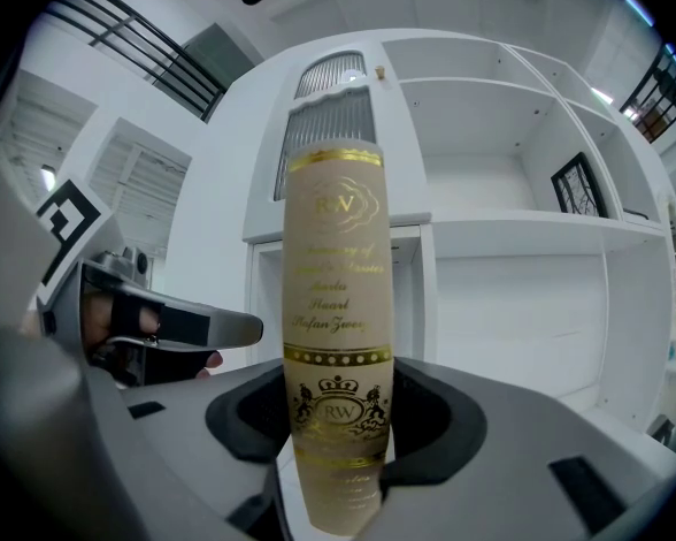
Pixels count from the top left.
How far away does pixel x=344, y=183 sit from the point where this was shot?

3.2 inches

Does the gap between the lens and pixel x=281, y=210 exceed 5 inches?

yes

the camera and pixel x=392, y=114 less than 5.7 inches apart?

no

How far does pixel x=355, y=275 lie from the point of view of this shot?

3.0 inches

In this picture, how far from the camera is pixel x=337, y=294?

2.9 inches

